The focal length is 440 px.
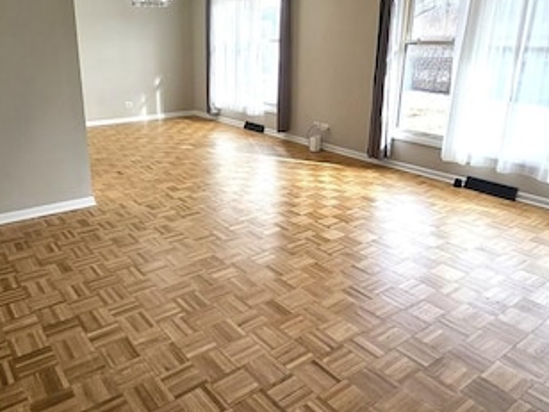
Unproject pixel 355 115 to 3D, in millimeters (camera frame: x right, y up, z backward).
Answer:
(951, 1134, -5340)

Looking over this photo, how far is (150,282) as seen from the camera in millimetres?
2597

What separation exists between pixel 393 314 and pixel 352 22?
3845 millimetres

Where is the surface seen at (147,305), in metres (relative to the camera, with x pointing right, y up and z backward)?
(-0.70, -0.52, -2.38)

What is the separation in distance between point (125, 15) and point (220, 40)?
5.17 ft

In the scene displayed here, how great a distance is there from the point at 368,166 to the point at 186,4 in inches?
181

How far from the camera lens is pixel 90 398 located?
1763 mm

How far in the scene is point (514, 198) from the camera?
4210 millimetres

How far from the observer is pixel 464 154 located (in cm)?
440

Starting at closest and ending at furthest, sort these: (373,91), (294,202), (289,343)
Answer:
(289,343), (294,202), (373,91)

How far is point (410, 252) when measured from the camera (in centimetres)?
311

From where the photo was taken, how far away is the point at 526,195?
4159mm

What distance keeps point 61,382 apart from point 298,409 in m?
0.98

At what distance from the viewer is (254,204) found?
389cm

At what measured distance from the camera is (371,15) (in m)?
4.87

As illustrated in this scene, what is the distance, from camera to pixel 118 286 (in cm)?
255

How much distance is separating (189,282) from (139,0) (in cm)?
437

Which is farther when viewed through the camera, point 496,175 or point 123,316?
point 496,175

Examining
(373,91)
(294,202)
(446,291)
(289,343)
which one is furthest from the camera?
(373,91)

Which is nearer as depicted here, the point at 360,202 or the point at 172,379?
the point at 172,379

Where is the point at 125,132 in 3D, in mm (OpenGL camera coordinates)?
(-2299, 1145, -6479)

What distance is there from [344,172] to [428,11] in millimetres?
1868

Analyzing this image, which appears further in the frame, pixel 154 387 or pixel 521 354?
pixel 521 354
